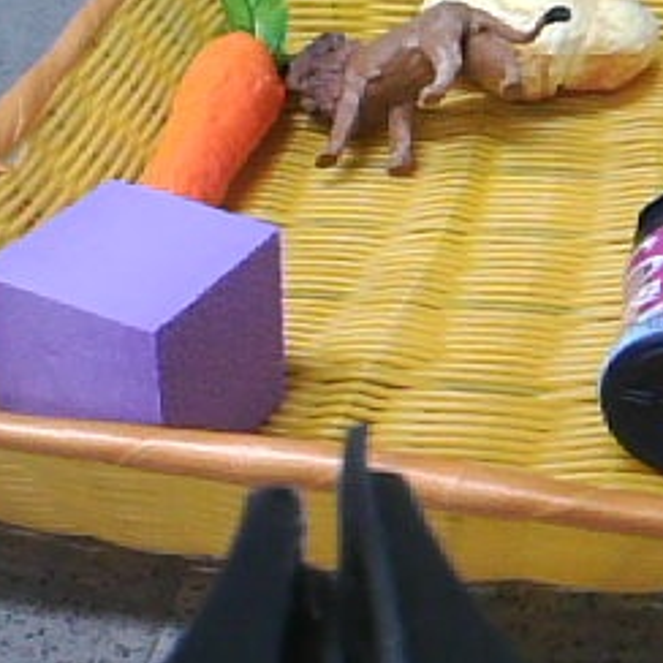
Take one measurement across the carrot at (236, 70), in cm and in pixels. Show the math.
Real size: about 3.6 cm
Opposite edges: (195, 57), (283, 86)
Size in the image = sqrt((283 - 195)^2 + (86 - 57)^2) = 93 px
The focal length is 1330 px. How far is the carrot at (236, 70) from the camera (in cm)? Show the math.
Distance = focal length * real size / size in the image = 1330 * 3.6 / 93 = 51.5 cm
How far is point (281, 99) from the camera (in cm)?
53.2
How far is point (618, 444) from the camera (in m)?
0.36
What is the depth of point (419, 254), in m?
0.47
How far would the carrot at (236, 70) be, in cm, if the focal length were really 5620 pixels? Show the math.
Distance = focal length * real size / size in the image = 5620 * 3.6 / 93 = 217.5 cm
